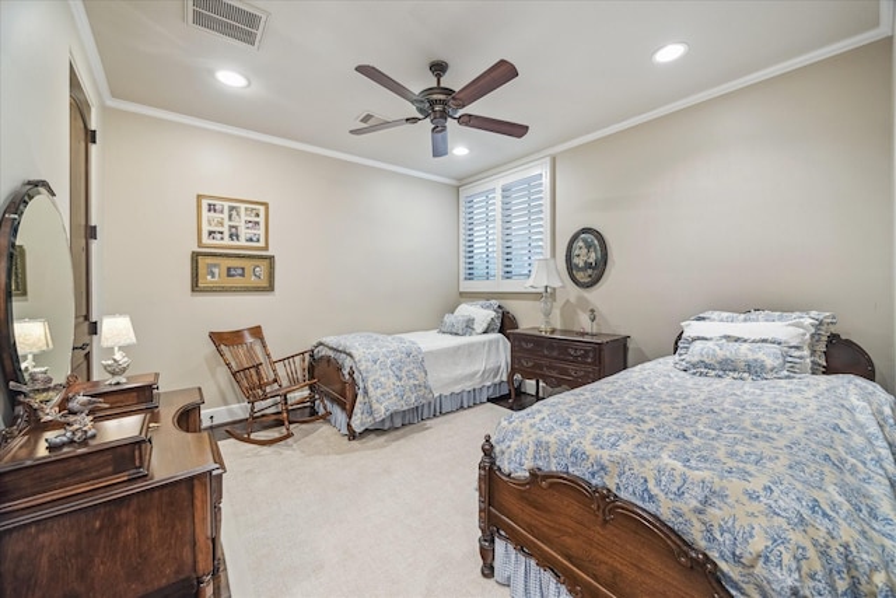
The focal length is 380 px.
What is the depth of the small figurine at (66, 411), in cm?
117.0
